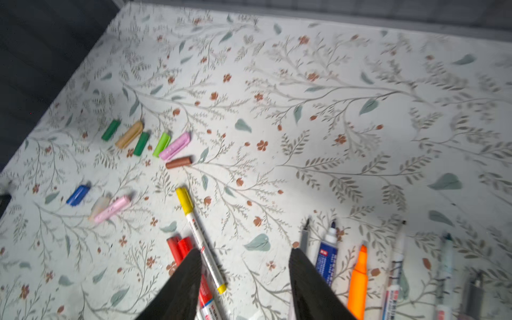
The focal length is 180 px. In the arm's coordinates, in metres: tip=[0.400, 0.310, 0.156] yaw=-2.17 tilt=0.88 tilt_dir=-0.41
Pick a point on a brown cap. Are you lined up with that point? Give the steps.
Brown cap: at (184, 161)
Going straight down, the gripper lands at: (269, 244)
Offset right in the image ≈ -0.125 m
Offset up in the image ≈ 0.109 m
Image right, in the arm's axes = (cos(yaw), sin(yaw)) = (cos(-2.17), sin(-2.17)) = (-0.564, -0.826)
Image up, in the arm's axes = (-sin(yaw), cos(yaw)) = (0.826, -0.564)
Move = offset right × image right + offset up × image up = -0.125 × (-0.564, -0.826) + 0.109 × (0.826, -0.564) = (0.161, 0.042) m
New position = tip + move = (0.400, 0.310) + (0.161, 0.042) = (0.561, 0.352) m
Distance to move = √(0.161² + 0.042²) = 0.166 m
Lined up (within 0.02 m)? 0.166 ≥ 0.02, so no
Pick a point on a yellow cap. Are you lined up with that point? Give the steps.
Yellow cap: at (182, 194)
Going straight down, the gripper lands at: (269, 244)
Offset right in the image ≈ -0.123 m
Offset up in the image ≈ 0.063 m
Image right, in the arm's axes = (cos(yaw), sin(yaw)) = (cos(-2.17), sin(-2.17)) = (-0.564, -0.826)
Image up, in the arm's axes = (-sin(yaw), cos(yaw)) = (0.826, -0.564)
Move = offset right × image right + offset up × image up = -0.123 × (-0.564, -0.826) + 0.063 × (0.826, -0.564) = (0.121, 0.066) m
New position = tip + move = (0.400, 0.310) + (0.121, 0.066) = (0.521, 0.376) m
Distance to move = √(0.121² + 0.066²) = 0.138 m
Lined up (within 0.02 m)? 0.138 ≥ 0.02, so no
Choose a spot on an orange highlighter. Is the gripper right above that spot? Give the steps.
Orange highlighter: at (356, 303)
Going straight down, the gripper lands at: (269, 244)
Offset right in the image ≈ 0.084 m
Offset up in the image ≈ -0.049 m
Image right, in the arm's axes = (cos(yaw), sin(yaw)) = (cos(-2.17), sin(-2.17)) = (-0.564, -0.826)
Image up, in the arm's axes = (-sin(yaw), cos(yaw)) = (0.826, -0.564)
Move = offset right × image right + offset up × image up = 0.084 × (-0.564, -0.826) + (-0.049) × (0.826, -0.564) = (-0.088, -0.042) m
New position = tip + move = (0.400, 0.310) + (-0.088, -0.042) = (0.312, 0.268) m
Distance to move = √((-0.088)² + (-0.042)²) = 0.098 m
Lined up (within 0.02 m)? 0.098 ≥ 0.02, so no
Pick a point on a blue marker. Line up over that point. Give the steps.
Blue marker: at (328, 251)
Going straight down, the gripper lands at: (269, 244)
Offset right in the image ≈ 0.064 m
Offset up in the image ≈ -0.006 m
Image right, in the arm's axes = (cos(yaw), sin(yaw)) = (cos(-2.17), sin(-2.17)) = (-0.564, -0.826)
Image up, in the arm's axes = (-sin(yaw), cos(yaw)) = (0.826, -0.564)
Move = offset right × image right + offset up × image up = 0.064 × (-0.564, -0.826) + (-0.006) × (0.826, -0.564) = (-0.041, -0.049) m
New position = tip + move = (0.400, 0.310) + (-0.041, -0.049) = (0.359, 0.261) m
Distance to move = √((-0.041)² + (-0.049)²) = 0.064 m
Lined up before moving (within 0.02 m)? 0.064 ≥ 0.02, so no
